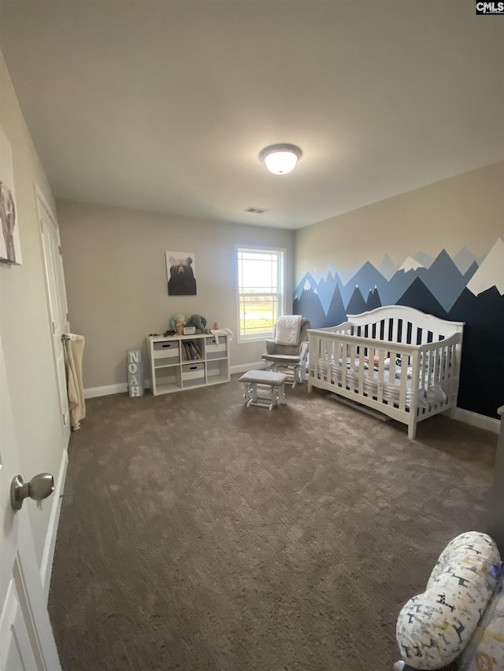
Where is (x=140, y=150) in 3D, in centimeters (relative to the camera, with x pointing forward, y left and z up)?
(221, 83, 138)

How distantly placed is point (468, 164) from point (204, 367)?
3.53 m

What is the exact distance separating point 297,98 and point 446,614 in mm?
2266

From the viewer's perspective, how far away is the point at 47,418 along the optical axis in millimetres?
1770

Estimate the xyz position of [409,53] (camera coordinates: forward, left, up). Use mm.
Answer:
(1354, -718, 1293)

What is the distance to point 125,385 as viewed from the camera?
391 cm

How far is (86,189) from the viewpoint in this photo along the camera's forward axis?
9.96 feet

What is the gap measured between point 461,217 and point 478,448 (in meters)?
2.09

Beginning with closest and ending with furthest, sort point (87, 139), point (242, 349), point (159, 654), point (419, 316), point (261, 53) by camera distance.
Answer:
point (159, 654) → point (261, 53) → point (87, 139) → point (419, 316) → point (242, 349)

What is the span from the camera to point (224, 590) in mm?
1312

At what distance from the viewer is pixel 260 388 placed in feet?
12.7

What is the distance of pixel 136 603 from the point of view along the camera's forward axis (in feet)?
4.13

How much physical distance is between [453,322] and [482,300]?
0.99 ft

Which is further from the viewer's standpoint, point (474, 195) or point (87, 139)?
point (474, 195)

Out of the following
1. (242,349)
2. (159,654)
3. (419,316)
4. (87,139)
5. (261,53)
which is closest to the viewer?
(159,654)

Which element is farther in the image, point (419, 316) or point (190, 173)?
point (419, 316)

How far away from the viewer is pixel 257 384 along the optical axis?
136 inches

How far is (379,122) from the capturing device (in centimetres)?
187

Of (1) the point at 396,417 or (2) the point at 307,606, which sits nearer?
(2) the point at 307,606

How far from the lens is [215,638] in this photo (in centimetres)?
114

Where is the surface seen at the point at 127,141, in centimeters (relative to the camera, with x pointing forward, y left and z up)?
(207, 87, 136)

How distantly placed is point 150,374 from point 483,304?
12.5 ft

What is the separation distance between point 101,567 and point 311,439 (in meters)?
1.72
